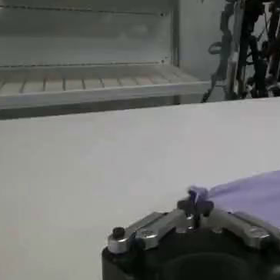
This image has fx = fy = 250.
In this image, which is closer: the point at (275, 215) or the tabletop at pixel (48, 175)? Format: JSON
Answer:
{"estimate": "point at (275, 215)"}
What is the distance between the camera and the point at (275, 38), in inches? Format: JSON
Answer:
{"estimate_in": 34.9}
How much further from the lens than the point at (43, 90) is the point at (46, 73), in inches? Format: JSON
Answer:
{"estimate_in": 6.4}
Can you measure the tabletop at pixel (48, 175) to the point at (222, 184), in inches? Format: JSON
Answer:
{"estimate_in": 7.1}
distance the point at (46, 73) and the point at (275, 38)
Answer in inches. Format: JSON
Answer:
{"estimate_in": 33.4}
